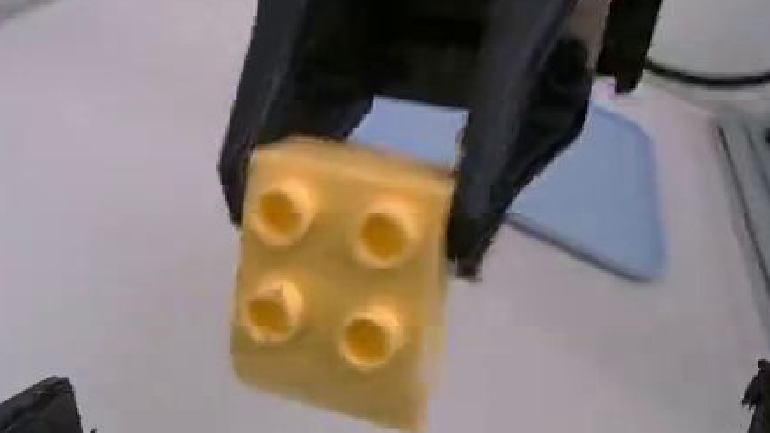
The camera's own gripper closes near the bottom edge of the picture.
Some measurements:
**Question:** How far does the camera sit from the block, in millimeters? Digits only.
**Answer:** 102

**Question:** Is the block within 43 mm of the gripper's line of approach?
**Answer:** yes

